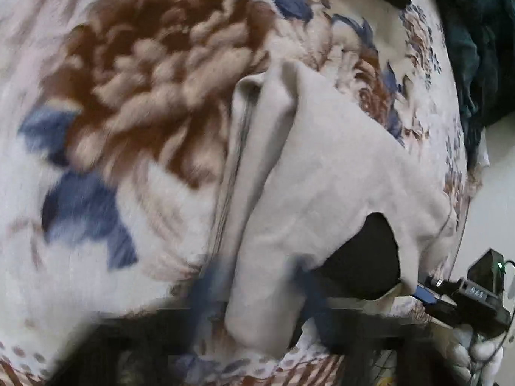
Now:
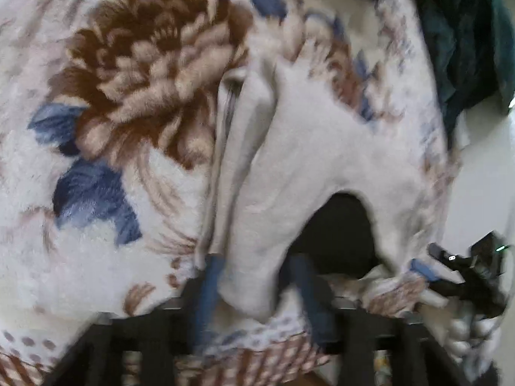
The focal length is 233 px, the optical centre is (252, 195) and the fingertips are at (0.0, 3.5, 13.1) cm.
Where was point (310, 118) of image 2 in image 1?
[337, 132]
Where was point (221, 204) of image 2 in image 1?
[230, 227]
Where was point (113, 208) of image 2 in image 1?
[106, 227]
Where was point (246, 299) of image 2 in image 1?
[254, 329]
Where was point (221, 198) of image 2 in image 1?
[232, 220]
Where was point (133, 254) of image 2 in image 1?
[127, 279]
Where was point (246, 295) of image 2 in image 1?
[254, 326]
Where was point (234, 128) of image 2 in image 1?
[251, 141]
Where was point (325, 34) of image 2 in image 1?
[352, 42]
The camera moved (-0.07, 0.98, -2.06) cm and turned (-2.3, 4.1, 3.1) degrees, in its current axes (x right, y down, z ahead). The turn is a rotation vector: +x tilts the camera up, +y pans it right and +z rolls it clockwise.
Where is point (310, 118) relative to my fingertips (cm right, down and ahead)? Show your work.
Same point in image 1: (337, 132)
Lens distortion: small
Without the rotation = (337, 132) rotated by (2.3, -4.1, -3.1) degrees = (316, 119)
Disparity in x = 316 − 310 = 6 px, too small to triangulate
Depth ≈ 16.9 cm
Right of the camera ≈ 4.5 cm
Down from the camera ≈ -6.0 cm
From the fingertips = (right, down, depth) − fingertips = (4.5, -6.0, 16.9) − (0.0, 3.5, 13.1) = (4.5, -9.5, 3.8) cm
Between the fingers? no
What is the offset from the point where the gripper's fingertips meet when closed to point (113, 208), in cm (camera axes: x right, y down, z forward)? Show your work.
Same point in image 1: (106, 227)
Lens distortion: noticeable, but triangulation still works here
Without the rotation = (106, 227) rotated by (2.3, -4.1, -3.1) degrees = (84, 227)
Disparity in x = 84 − 113 = -29 px
Pixels from centre = 84 − 252 = -168 px
Depth = (focal length × move right − pixels from centre × move ahead) / disparity = (233 × (-0.07) − (-168) × (-2.06)) / (-29) = (-16.31 − 346.08) / (-29) = -362.39 / (-29) = 12.5 cm
Right of the camera ≈ -8.6 cm
Down from the camera ≈ 0.8 cm
From the fingertips = (right, down, depth) − fingertips = (-8.6, 0.8, 12.5) − (0.0, 3.5, 13.1) = (-8.6, -2.7, -0.6) cm
Between the fingers? no
